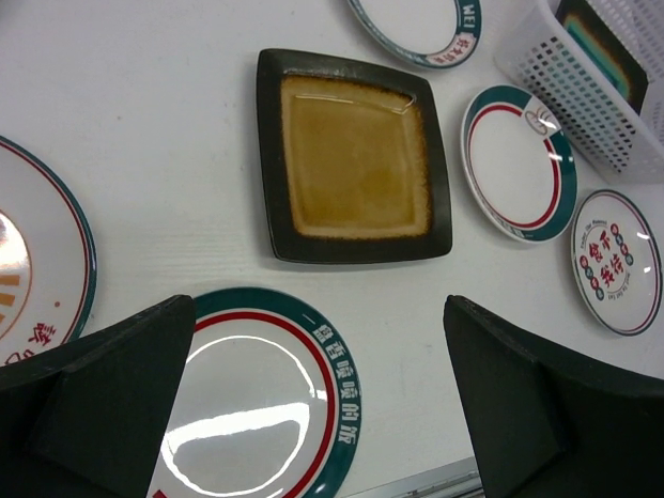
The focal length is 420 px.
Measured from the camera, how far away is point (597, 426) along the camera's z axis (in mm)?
64

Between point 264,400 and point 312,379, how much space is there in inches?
1.72

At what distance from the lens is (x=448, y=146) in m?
0.469

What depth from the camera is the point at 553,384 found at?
0.077 m

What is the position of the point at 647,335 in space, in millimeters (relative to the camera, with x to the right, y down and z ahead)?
(450, 123, 583)

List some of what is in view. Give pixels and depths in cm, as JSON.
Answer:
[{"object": "sunburst plate", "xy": [21, 263], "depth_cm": 27.6}, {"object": "amber square plate", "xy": [353, 156], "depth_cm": 40.4}]

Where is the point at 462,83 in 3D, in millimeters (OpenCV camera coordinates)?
(155, -196, 495)

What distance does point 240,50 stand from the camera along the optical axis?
37.5 centimetres

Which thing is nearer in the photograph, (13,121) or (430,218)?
(13,121)

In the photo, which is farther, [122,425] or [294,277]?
[294,277]

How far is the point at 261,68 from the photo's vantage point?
0.358 m

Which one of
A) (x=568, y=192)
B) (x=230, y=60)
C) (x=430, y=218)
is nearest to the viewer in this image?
(x=230, y=60)

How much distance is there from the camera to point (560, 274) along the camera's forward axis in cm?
51.9

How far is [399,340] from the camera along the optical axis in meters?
0.398

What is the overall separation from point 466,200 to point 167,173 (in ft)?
1.026

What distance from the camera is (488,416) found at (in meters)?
0.109

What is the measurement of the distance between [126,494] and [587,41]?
747 mm

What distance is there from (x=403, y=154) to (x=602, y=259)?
13.33 inches
